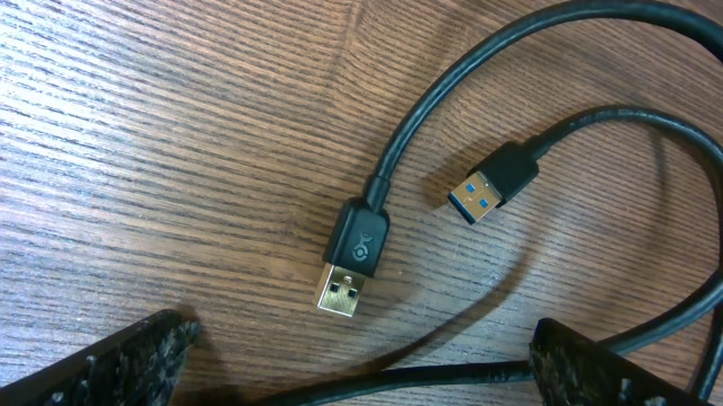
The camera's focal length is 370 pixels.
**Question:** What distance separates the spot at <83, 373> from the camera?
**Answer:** About 6.2 cm.

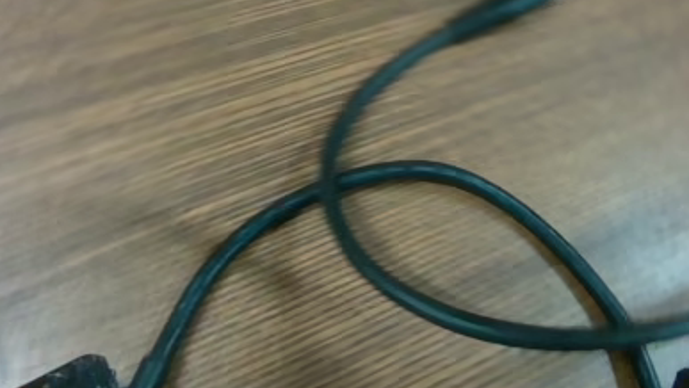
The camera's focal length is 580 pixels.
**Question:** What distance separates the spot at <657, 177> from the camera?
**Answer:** About 19.1 cm.

